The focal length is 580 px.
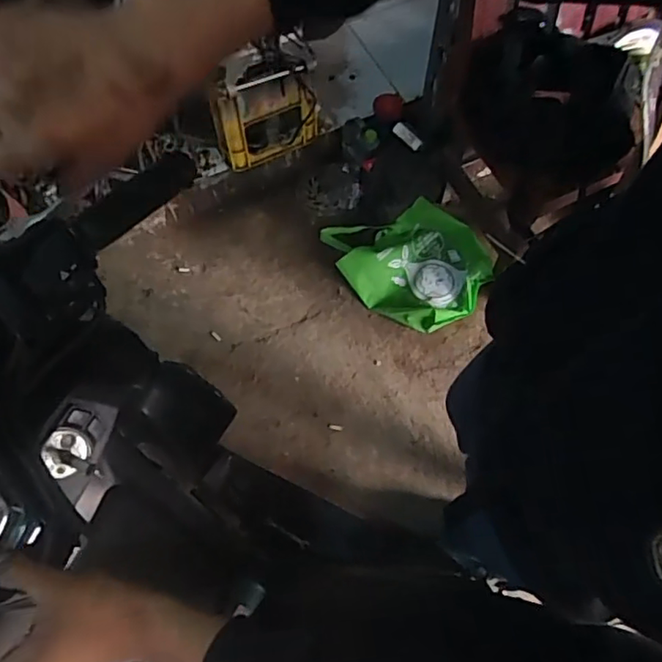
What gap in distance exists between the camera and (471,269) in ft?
5.155

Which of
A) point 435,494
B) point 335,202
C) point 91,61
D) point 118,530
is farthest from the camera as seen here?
point 335,202

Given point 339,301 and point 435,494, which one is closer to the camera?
point 435,494

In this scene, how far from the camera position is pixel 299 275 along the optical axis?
5.451ft

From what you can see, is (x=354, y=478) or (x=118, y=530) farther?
(x=354, y=478)

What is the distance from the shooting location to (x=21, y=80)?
296 mm

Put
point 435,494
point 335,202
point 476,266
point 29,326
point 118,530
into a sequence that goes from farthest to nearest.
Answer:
point 335,202 > point 476,266 > point 435,494 > point 118,530 > point 29,326

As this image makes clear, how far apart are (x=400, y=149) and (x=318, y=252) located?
36.6cm

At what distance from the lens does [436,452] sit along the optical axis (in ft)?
4.692

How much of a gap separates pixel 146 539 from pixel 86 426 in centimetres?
20.6

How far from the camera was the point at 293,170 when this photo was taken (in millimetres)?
1781

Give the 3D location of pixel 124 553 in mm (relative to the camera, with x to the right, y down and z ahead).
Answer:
(-259, 279, 727)

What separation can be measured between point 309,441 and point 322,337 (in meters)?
0.287

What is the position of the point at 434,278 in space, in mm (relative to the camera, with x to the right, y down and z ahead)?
(290, -146, 1616)

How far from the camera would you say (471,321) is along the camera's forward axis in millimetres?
1561

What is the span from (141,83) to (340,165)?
1545mm

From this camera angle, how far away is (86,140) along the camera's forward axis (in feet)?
1.046

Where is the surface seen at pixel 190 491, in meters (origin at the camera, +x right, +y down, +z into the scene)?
(-0.201, 0.230, 0.827)

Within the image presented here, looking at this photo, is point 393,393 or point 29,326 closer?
point 29,326

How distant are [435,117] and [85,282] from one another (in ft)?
4.174

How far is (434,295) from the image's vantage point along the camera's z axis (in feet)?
5.234

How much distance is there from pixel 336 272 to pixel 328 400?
1.246ft

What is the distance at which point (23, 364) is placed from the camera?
0.453 metres
